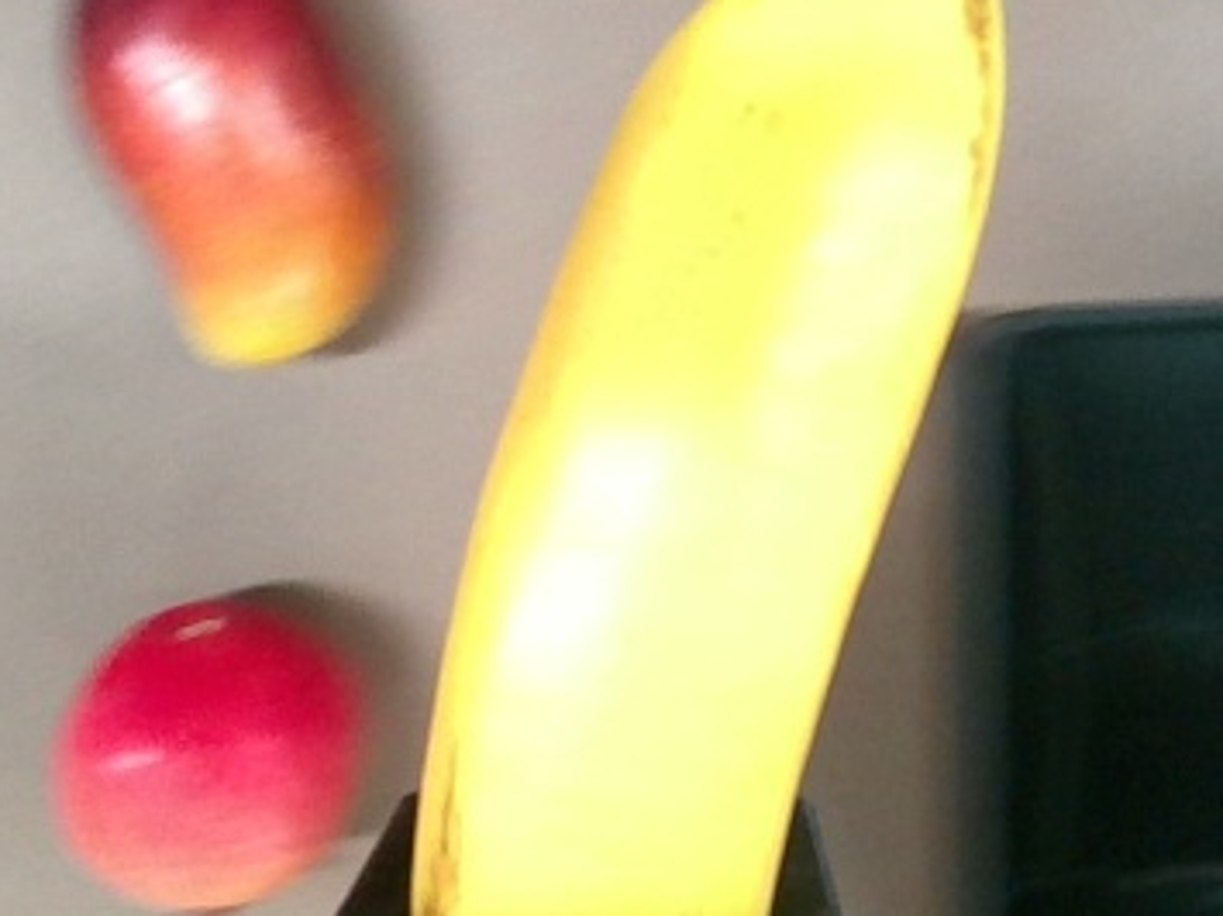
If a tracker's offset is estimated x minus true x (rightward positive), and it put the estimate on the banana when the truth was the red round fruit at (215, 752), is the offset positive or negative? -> positive
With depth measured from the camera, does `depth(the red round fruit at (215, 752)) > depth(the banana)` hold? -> yes
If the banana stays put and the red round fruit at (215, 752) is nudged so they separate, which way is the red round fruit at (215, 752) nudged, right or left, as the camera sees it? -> left
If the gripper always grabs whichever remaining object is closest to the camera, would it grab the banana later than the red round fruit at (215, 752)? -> no
